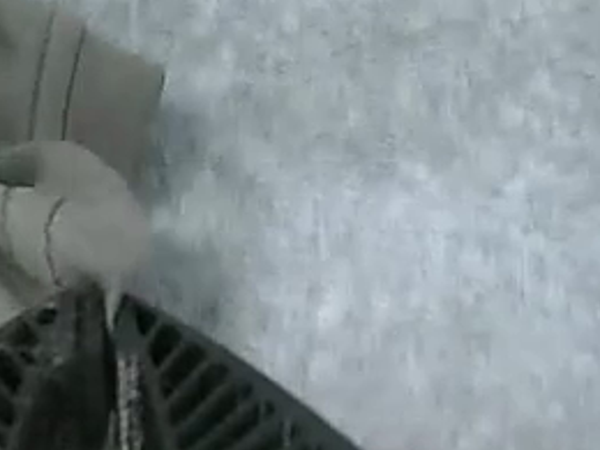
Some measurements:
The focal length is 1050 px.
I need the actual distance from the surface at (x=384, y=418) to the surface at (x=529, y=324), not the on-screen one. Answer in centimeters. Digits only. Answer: 4.4
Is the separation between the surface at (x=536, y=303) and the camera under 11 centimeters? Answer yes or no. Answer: no
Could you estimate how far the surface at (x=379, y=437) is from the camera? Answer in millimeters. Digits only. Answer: 271
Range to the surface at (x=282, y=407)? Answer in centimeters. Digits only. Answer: 11.1
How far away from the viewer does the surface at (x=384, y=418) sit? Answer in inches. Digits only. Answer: 10.7
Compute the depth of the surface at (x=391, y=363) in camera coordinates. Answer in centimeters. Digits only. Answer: 26.8
